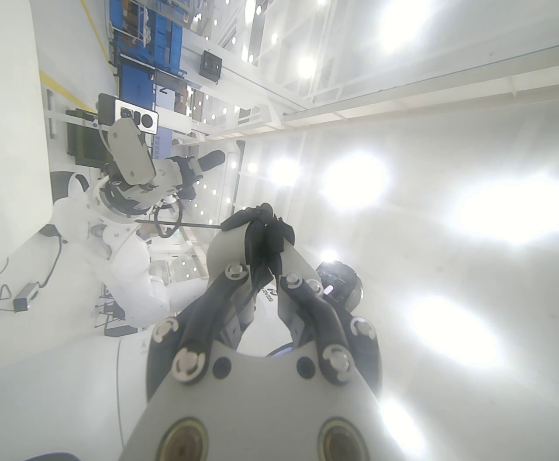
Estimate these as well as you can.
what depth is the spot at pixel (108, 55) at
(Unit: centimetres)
368.0 centimetres.
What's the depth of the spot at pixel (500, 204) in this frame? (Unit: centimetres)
250.6 centimetres.
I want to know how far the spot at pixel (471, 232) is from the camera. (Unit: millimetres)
2695 millimetres.
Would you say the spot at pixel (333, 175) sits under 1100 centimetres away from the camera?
Yes.
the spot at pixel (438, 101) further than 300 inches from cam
No.
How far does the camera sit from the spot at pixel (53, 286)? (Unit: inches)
90.4 inches.
